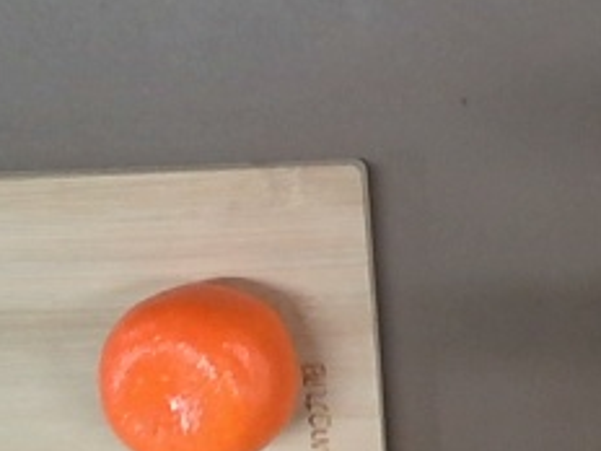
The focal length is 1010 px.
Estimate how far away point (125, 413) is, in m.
0.369
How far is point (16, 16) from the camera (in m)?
0.406
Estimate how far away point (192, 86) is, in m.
0.411
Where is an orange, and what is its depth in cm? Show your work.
Pixel: (200, 371)
Edge pixels: (104, 413), (291, 343)
Apparent size = √((291 − 104)² + (413 − 343)²) = 200 px
True size ≈ 7.3 cm
Depth = focal length × true size ÷ apparent size = 1010 × 7.3 ÷ 200 = 36.9 cm
